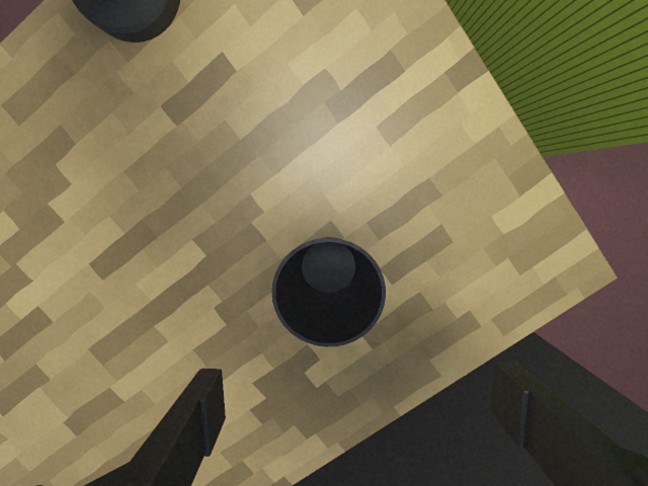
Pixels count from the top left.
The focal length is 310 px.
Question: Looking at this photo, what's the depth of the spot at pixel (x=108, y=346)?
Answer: 334 millimeters

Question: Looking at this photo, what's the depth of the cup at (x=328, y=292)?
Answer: 316 millimeters

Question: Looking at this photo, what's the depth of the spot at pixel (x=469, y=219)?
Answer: 305 millimeters

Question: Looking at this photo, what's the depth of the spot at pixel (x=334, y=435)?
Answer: 349 millimeters

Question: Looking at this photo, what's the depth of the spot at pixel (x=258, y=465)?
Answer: 357 millimeters

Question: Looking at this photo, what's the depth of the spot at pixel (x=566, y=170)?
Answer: 1203 millimeters

